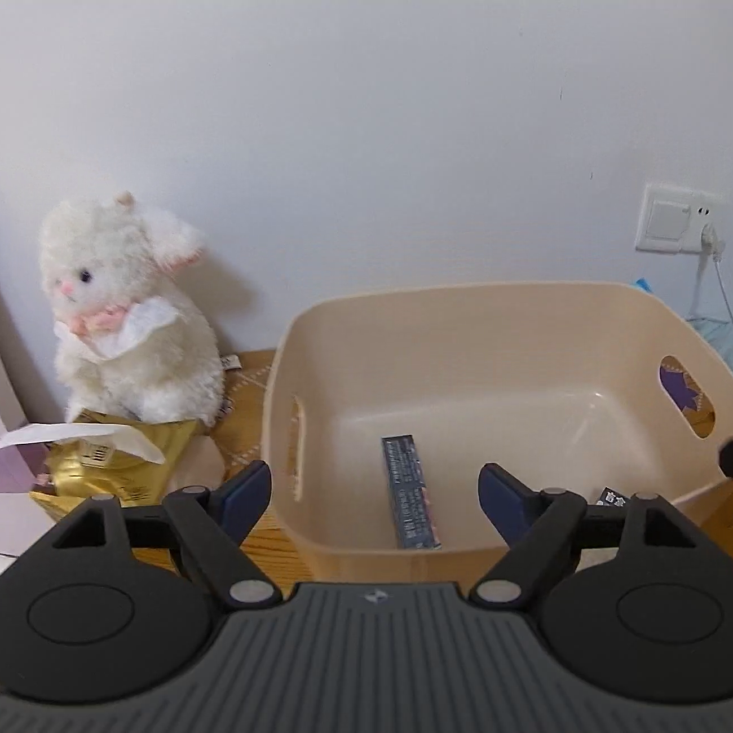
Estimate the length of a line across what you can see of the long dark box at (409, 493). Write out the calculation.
True size ≈ 2.6 cm
Endpoints: (389, 497), (426, 490)
Size in pixels = sqrt((426 - 389)^2 + (497 - 490)^2) = 38 px
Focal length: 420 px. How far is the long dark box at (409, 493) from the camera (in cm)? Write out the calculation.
Distance = focal length * true size / size in pixels = 420 * 2.6 / 38 = 28.7 cm
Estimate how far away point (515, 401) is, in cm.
36.7
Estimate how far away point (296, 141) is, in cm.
33.4
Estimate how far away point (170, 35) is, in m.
0.25
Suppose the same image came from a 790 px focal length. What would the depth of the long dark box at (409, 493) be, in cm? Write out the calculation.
Distance = focal length * true size / size in pixels = 790 * 2.6 / 38 = 54.1 cm
